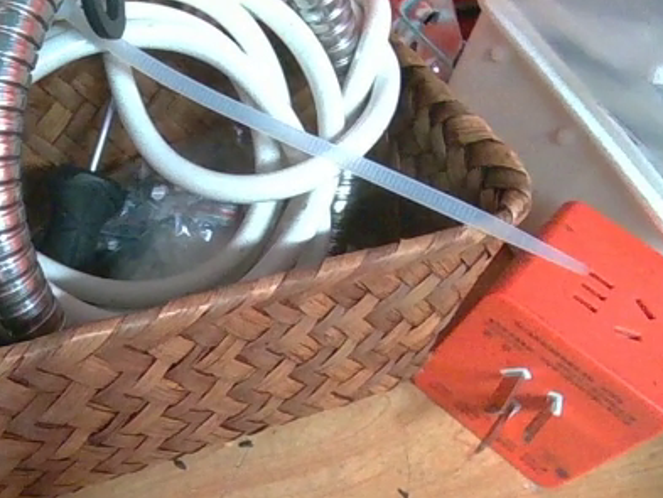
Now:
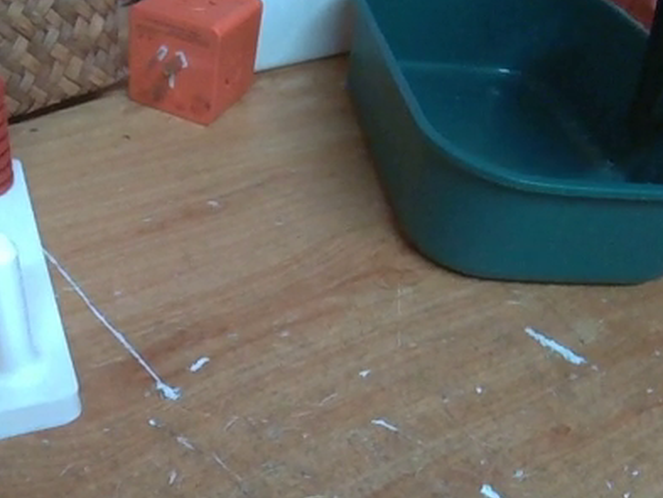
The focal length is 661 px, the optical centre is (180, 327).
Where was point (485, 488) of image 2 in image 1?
out of view
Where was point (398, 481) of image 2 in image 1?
out of view
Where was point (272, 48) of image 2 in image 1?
out of view
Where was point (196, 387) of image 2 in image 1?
out of view
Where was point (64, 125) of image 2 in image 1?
[299, 438]
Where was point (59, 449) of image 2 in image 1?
out of view
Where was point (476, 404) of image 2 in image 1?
out of view
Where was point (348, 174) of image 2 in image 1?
out of view
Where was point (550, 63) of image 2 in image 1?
out of view
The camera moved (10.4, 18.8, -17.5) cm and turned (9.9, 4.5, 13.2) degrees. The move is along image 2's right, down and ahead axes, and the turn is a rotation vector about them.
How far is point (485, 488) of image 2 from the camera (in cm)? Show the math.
Same point in image 1: out of view, so can't triangulate
Depth by eye ≈ 23.7 cm
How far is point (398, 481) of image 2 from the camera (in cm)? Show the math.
Same point in image 1: out of view, so can't triangulate
Depth by eye ≈ 23.7 cm
